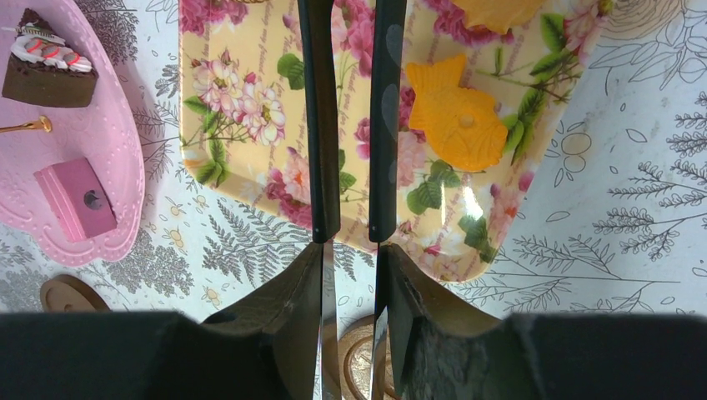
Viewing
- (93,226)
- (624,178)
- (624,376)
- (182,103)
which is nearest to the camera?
(624,376)

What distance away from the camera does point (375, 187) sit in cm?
11.6

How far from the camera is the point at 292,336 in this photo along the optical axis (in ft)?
0.216

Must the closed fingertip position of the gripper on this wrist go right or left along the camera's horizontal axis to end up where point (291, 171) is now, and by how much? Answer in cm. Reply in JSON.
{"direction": "left", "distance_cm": 4.2}

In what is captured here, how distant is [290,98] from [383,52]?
0.387 ft

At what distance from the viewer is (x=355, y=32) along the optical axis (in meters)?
0.187

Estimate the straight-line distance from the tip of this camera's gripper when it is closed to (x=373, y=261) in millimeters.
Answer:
95

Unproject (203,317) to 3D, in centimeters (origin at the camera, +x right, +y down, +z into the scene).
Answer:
(-14.2, 10.6, 33.3)

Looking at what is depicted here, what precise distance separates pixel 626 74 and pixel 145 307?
423mm

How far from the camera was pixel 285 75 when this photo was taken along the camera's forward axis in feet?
0.691

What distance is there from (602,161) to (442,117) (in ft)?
0.265

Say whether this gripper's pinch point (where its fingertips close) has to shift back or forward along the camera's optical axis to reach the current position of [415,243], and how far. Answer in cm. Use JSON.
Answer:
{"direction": "forward", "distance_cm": 7.2}

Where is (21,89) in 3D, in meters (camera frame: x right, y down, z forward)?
(-0.225, -0.077, 0.240)

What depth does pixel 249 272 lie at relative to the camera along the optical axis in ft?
0.947

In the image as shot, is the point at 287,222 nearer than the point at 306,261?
No

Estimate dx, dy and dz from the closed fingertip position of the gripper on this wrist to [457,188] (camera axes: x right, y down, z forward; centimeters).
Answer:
(5.6, -2.7, 5.1)

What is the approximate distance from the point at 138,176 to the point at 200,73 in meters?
0.102

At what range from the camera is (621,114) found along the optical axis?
163 mm

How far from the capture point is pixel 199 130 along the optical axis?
246mm

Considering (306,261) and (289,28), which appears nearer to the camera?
(306,261)

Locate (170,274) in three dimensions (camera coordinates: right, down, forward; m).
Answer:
(-0.170, 0.064, 0.328)

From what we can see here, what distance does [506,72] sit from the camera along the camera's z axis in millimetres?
171

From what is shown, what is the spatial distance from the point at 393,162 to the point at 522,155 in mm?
94

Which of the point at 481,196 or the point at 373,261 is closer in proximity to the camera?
the point at 481,196

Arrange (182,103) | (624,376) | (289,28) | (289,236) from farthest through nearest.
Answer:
(289,236), (182,103), (289,28), (624,376)

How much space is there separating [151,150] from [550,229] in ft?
0.930

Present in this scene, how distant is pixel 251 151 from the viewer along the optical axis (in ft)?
0.791
